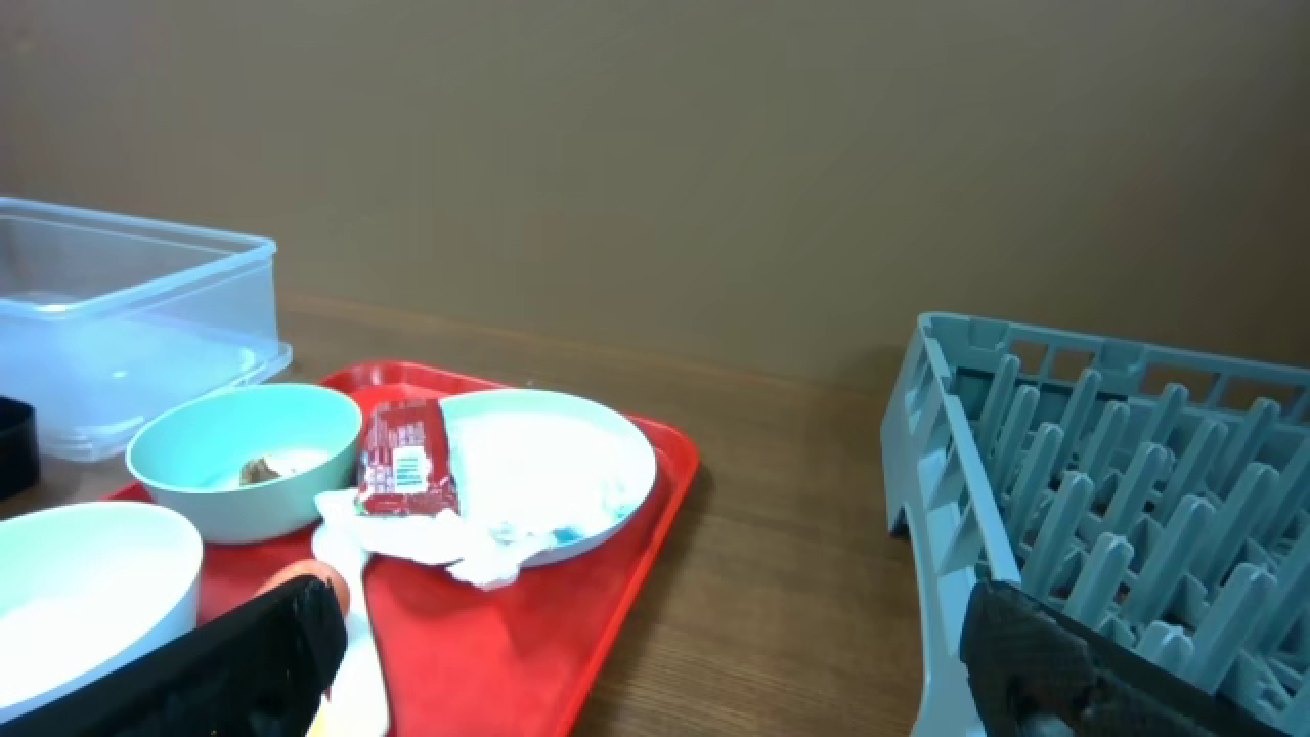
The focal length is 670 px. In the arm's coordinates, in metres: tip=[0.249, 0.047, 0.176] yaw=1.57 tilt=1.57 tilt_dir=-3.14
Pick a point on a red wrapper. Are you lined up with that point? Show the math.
Red wrapper: at (406, 482)
Spot straight below the gripper: below the image
Gap right in the image ≈ -0.123 m
Gap up in the image ≈ 0.231 m
Image right, in the arm's axes = (cos(yaw), sin(yaw)) = (cos(1.57), sin(1.57)) = (0.001, 1.000)
Image up, in the arm's axes = (-sin(yaw), cos(yaw)) = (-1.000, 0.001)
Move = gap right × image right + gap up × image up = -0.123 × (0.001, 1.000) + 0.231 × (-1.000, 0.001) = (-0.231, -0.123) m
Goal = tip + move = (0.249, 0.047) + (-0.231, -0.123) = (0.018, -0.076) m
Distance to move = √((-0.231)² + (-0.123)²) = 0.262 m
Lined up (within 0.02 m)? 0.262 ≥ 0.02, so no
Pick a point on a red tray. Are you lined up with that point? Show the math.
Red tray: at (494, 656)
Spot straight below the gripper: below the image
Gap right in the image ≈ -0.058 m
Gap up in the image ≈ 0.154 m
Image right, in the arm's axes = (cos(yaw), sin(yaw)) = (cos(1.57), sin(1.57)) = (0.001, 1.000)
Image up, in the arm's axes = (-sin(yaw), cos(yaw)) = (-1.000, 0.001)
Move = gap right × image right + gap up × image up = -0.058 × (0.001, 1.000) + 0.154 × (-1.000, 0.001) = (-0.154, -0.058) m
Goal = tip + move = (0.249, 0.047) + (-0.154, -0.058) = (0.095, -0.011) m
Distance to move = √((-0.154)² + (-0.058)²) = 0.165 m
Lined up (within 0.02 m)? 0.165 ≥ 0.02, so no
